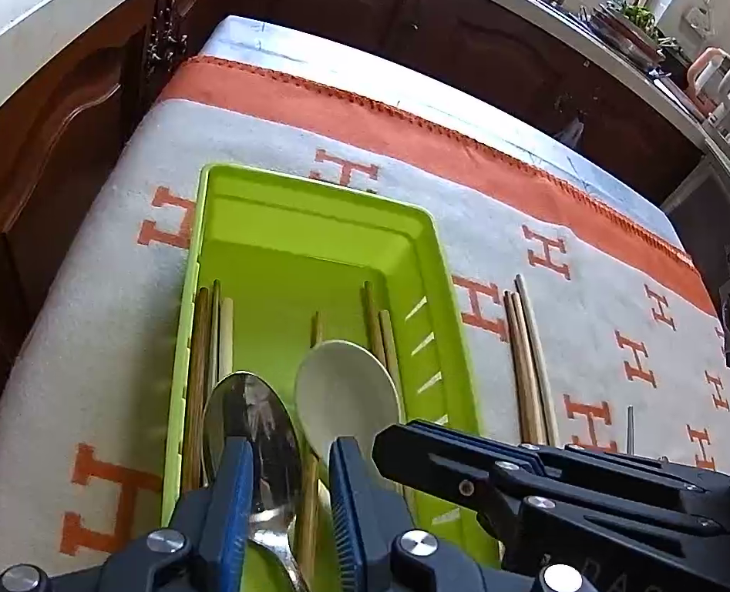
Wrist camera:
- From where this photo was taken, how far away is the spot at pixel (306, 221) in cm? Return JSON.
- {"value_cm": 23.6}
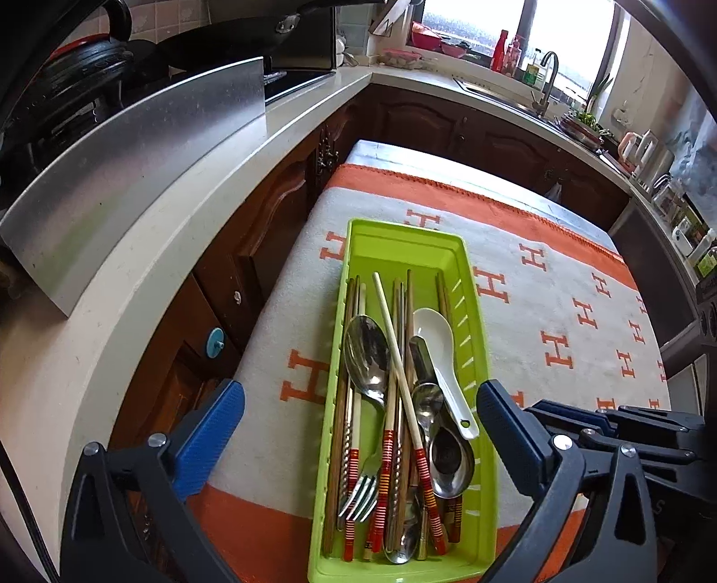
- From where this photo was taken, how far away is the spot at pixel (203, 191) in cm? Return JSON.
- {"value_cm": 18.6}
